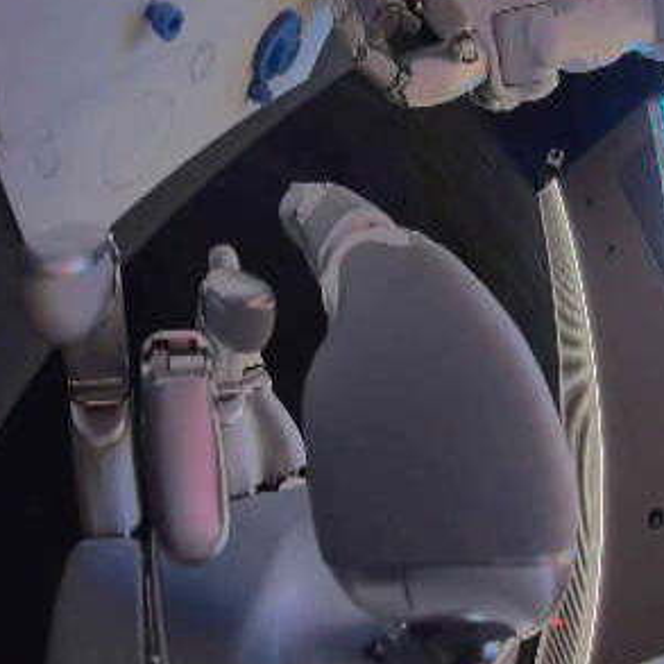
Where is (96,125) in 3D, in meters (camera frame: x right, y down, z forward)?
(-0.118, -0.083, 0.111)

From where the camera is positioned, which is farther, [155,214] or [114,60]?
[155,214]

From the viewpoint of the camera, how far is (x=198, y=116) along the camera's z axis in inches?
7.97

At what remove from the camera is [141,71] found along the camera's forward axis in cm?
11.6

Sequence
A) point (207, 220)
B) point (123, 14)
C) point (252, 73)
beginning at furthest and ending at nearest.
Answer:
1. point (207, 220)
2. point (252, 73)
3. point (123, 14)

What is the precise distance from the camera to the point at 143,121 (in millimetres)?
146

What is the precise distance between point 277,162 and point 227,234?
12.5cm

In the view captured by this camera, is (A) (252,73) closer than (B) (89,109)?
No

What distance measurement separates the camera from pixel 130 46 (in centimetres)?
9.8

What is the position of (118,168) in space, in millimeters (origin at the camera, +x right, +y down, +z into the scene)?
(-134, -82, 152)

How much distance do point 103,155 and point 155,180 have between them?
0.078 metres

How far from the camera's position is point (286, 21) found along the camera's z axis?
203mm

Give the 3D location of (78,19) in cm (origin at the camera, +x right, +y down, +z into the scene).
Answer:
(-9.3, -9.3, 6.4)

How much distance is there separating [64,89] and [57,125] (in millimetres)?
15

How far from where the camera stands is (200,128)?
0.218 meters

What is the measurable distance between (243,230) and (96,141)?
23.3 centimetres

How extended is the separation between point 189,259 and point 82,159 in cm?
18.5

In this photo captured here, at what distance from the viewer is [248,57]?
20.7 cm

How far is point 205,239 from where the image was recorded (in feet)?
1.028

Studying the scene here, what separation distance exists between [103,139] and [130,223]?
0.127 meters

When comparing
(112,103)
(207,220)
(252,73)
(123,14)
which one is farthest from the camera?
(207,220)

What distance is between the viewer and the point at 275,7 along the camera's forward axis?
186 mm
